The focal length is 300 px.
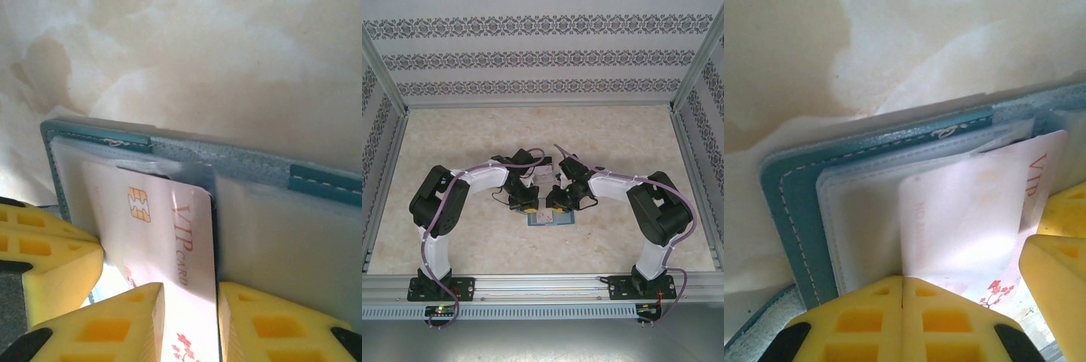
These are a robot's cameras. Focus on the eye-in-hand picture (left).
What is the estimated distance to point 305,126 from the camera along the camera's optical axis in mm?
63

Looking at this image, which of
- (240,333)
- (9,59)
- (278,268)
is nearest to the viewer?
(240,333)

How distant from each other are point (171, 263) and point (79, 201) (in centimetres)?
5.0

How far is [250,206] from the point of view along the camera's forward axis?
3.08 inches

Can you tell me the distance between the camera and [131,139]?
94 millimetres

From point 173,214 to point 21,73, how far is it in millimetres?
86

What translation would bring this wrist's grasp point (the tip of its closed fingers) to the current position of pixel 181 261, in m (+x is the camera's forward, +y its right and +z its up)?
(0.003, -0.003, 0.010)

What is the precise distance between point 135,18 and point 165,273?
0.258ft

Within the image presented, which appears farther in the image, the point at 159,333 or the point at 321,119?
the point at 159,333

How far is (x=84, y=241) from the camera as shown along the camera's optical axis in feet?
0.38

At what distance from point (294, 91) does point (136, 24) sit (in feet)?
0.15

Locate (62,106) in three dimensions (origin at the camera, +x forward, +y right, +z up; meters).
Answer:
(0.112, -0.044, 0.028)

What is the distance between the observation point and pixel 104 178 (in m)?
0.11

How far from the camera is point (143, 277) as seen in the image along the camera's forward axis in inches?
4.37

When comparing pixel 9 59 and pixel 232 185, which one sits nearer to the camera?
pixel 232 185

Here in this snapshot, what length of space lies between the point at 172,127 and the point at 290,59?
0.04 m

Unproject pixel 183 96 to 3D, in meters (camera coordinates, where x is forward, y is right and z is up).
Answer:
(0.079, 0.001, 0.022)

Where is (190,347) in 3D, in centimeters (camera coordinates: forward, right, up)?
(10.9, 0.4, -6.2)

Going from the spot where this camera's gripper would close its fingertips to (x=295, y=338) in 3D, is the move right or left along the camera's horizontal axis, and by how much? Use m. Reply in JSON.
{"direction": "right", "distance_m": 0.020}

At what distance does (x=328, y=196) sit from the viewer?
0.07 m

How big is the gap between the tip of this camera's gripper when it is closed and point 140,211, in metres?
0.03

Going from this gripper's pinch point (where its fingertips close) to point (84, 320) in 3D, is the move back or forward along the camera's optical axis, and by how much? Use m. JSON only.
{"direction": "back", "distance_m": 0.024}

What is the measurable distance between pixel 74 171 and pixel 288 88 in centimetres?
8.6

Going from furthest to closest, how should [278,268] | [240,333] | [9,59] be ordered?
[9,59]
[278,268]
[240,333]

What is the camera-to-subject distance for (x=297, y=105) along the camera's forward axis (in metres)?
0.06

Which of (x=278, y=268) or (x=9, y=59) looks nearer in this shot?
(x=278, y=268)

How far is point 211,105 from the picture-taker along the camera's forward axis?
0.247ft
